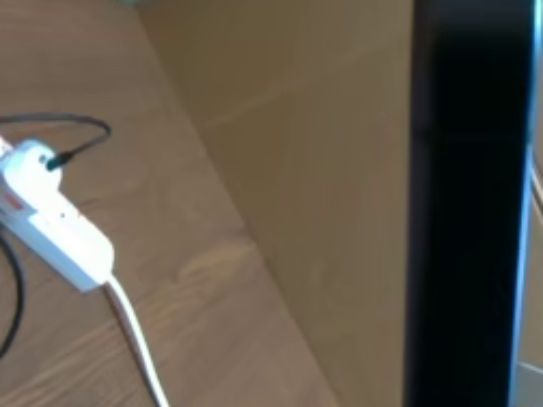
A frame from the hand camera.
(1) Work out how far point (371, 54) is from the camera's viewpoint.
A: 536 mm B: 1020 mm
Solution: B
(2) distance camera point (31, 371)
A: 323 mm B: 636 mm
Solution: B
(3) Distance from camera: which is greater, point (285, 149) or point (18, 345)?
A: point (18, 345) B: point (285, 149)
Solution: B
(4) What's the distance to point (145, 184) from the camera position?
A: 923 mm B: 1561 mm C: 545 mm
Solution: A
